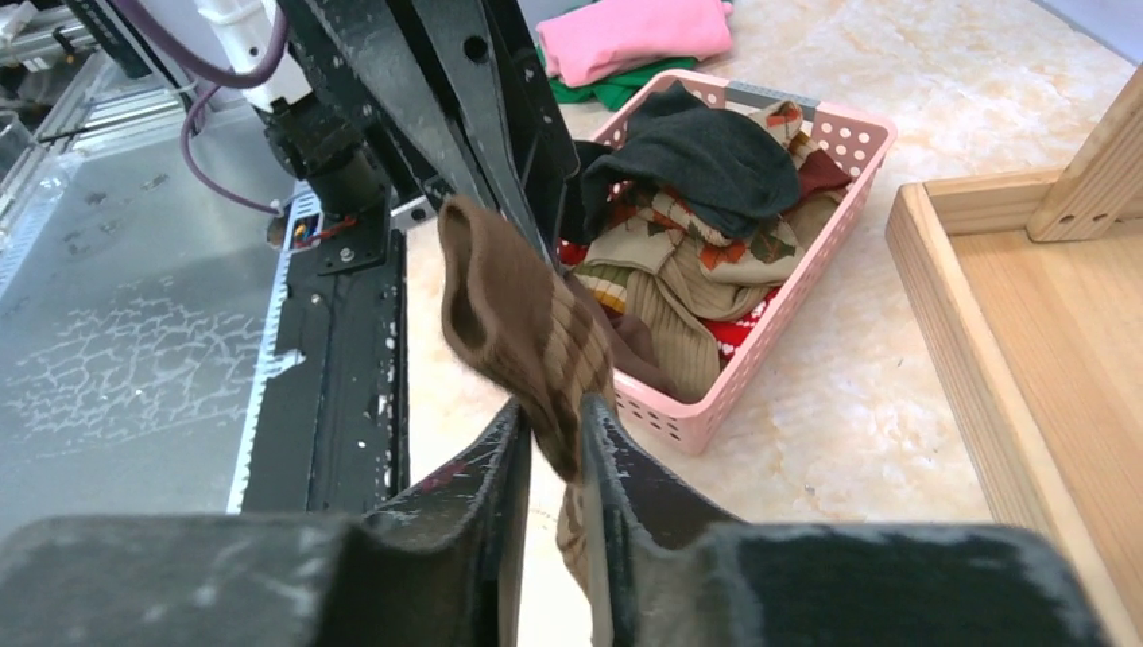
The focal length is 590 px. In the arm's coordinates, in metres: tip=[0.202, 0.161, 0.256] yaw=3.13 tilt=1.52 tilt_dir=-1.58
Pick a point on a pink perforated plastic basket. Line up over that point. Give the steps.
Pink perforated plastic basket: at (855, 134)
Going straight down, the gripper lands at: (556, 407)
Error right in the image ≈ 0.199 m
Error up in the image ≈ 0.312 m
Image right, in the arm's axes = (cos(yaw), sin(yaw)) = (cos(3.13), sin(3.13)) = (-1.000, 0.012)
Image up, in the arm's axes = (-sin(yaw), cos(yaw)) = (-0.012, -1.000)
Move = error right × image right + error up × image up = 0.199 × (-1.000, 0.012) + 0.312 × (-0.012, -1.000) = (-0.203, -0.310) m
Target = tip + move = (0.202, 0.161) + (-0.203, -0.310) = (-0.001, -0.149) m
Length of the move = √((-0.203)² + (-0.310)²) = 0.371 m
Already lined up (within 0.02 m)? 0.371 ≥ 0.02, so no
